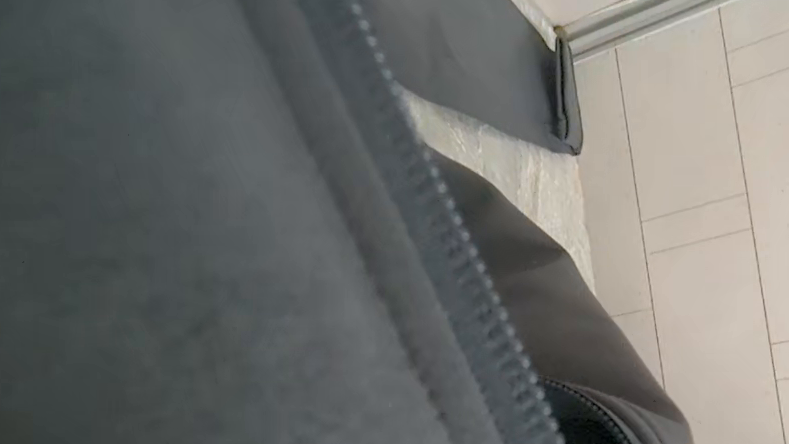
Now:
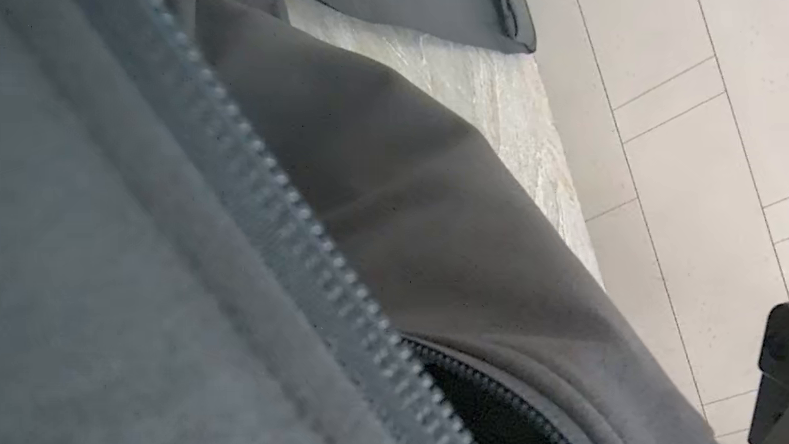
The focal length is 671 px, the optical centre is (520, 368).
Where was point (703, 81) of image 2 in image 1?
[731, 214]
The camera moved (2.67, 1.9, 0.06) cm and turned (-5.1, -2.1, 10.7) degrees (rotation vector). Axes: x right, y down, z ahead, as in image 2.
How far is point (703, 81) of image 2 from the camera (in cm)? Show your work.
Same point in image 1: (731, 214)
Lens distortion: small, but non-square pixels can throw off triangulation
Depth ≈ 74.5 cm
